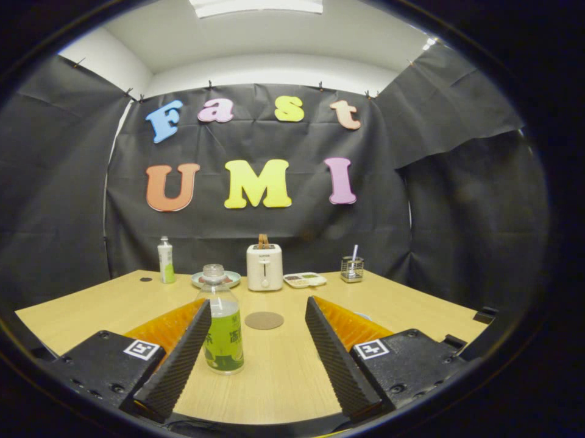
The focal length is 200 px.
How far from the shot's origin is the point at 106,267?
2.106 feet

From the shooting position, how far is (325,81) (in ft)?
3.628

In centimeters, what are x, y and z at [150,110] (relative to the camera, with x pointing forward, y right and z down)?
(83.0, -88.9, -85.3)

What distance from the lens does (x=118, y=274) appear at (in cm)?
69.1

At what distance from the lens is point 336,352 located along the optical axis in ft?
0.248

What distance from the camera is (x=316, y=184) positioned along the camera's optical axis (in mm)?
999

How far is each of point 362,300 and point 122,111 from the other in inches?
69.30

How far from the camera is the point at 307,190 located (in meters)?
0.990

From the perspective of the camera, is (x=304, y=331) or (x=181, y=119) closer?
(x=304, y=331)

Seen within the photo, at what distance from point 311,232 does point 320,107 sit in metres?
0.914

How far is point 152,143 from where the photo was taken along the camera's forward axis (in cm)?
83.3

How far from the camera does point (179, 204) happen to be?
84.9 cm

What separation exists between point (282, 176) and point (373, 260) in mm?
729

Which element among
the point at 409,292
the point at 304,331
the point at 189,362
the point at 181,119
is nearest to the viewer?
the point at 189,362

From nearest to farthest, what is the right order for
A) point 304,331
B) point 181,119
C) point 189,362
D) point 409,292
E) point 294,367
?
point 189,362 → point 294,367 → point 304,331 → point 409,292 → point 181,119

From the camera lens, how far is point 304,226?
96.9 centimetres

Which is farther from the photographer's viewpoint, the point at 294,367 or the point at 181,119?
the point at 181,119

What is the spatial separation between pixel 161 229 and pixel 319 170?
88.0 centimetres

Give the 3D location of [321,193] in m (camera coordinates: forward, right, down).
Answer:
(0.998, 0.151, -0.148)

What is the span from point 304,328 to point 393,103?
1.456m

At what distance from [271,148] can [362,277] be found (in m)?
0.850

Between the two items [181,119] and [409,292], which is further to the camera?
[181,119]

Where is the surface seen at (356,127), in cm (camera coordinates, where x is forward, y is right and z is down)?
(107.6, 43.5, -66.3)
